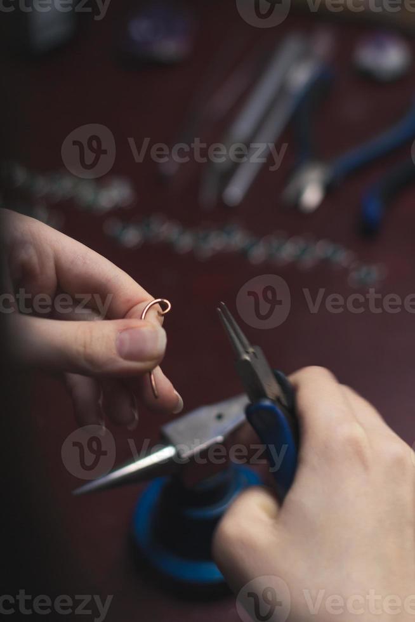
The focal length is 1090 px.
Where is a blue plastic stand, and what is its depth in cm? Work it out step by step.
Pixel: (186, 523)
Opposite edges: (154, 567), (233, 464)
Span in pixels = √((233 − 154)² + (567 − 464)²) = 130 px
Actual span ≈ 4.7 cm
Distance from the camera = focal length × actual span ÷ span in pixels = 1090 × 4.7 ÷ 130 = 39.4 cm
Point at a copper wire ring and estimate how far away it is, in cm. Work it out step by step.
Pixel: (160, 313)
Opposite edges: (154, 396), (158, 298)
Span in pixels = √((158 − 154)² + (396 − 298)²) = 98 px
Actual span ≈ 3.4 cm
Distance from the camera = focal length × actual span ÷ span in pixels = 1090 × 3.4 ÷ 98 = 37.8 cm
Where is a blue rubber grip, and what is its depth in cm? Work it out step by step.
Pixel: (276, 440)
Opposite edges: (264, 399), (289, 489)
Span in pixels = √((289 − 264)² + (489 − 399)²) = 93 px
Actual span ≈ 3.0 cm
Distance from the camera = focal length × actual span ÷ span in pixels = 1090 × 3.0 ÷ 93 = 35.2 cm
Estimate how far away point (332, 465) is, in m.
0.35
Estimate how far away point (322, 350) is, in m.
0.48
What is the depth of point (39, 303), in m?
0.39
